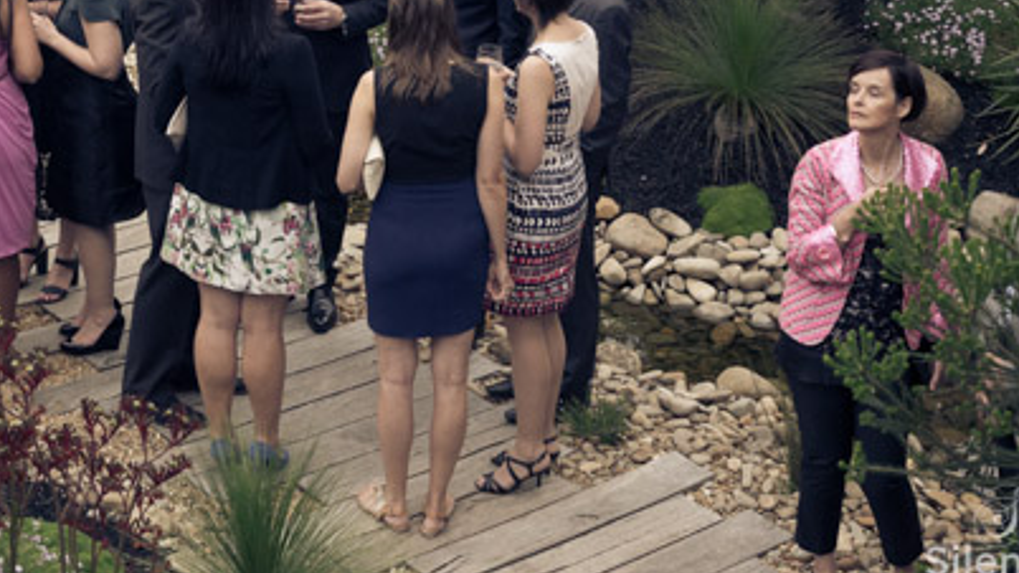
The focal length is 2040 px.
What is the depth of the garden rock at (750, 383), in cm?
768.8
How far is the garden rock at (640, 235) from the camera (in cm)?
881.2
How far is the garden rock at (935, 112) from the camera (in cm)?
935.2
